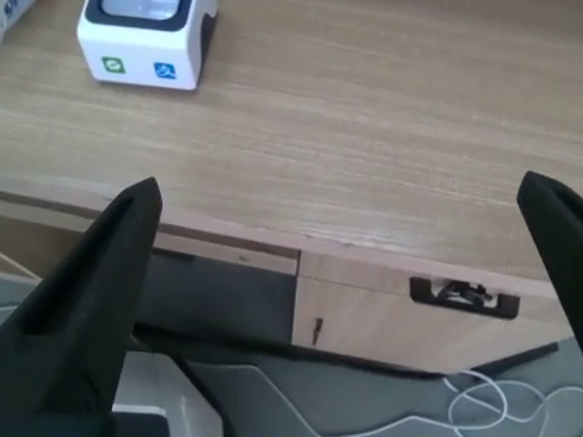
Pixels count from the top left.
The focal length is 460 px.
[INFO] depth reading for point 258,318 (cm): 101.1
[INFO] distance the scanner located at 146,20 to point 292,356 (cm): 95.4
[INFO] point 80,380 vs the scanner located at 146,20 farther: scanner located at 146,20
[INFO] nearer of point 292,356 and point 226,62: point 226,62
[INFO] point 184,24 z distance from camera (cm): 37.4
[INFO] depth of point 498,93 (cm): 44.0
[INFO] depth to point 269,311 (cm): 101.9
